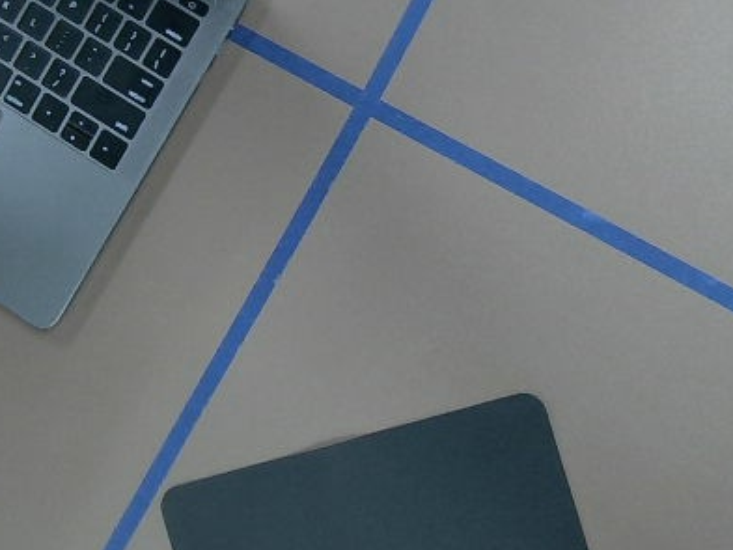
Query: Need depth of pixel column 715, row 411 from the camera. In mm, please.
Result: 427 mm
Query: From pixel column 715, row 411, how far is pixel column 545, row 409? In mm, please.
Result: 81 mm
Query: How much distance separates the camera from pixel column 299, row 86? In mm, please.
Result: 448 mm
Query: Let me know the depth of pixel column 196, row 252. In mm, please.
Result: 456 mm
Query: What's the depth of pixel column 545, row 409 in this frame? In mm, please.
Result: 436 mm
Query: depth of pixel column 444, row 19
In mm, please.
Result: 439 mm
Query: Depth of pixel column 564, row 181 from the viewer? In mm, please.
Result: 433 mm
